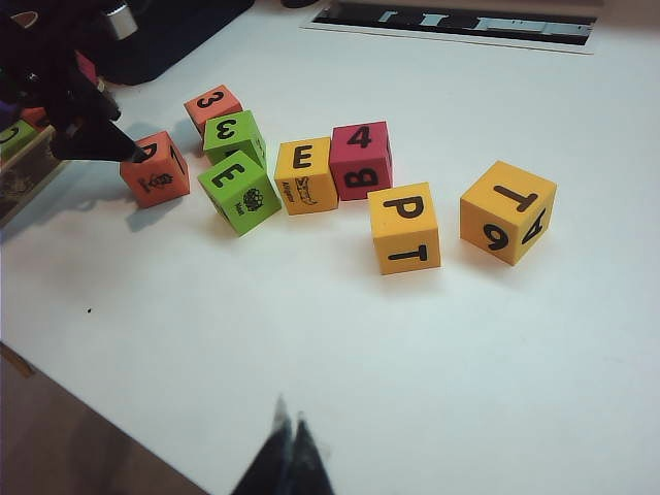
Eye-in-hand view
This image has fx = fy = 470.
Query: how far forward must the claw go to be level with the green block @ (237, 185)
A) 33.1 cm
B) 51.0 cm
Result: A) 33.1 cm
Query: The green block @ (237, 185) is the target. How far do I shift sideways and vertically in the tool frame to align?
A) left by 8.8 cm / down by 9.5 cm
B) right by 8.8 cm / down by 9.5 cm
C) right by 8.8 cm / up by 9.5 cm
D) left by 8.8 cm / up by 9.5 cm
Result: A) left by 8.8 cm / down by 9.5 cm
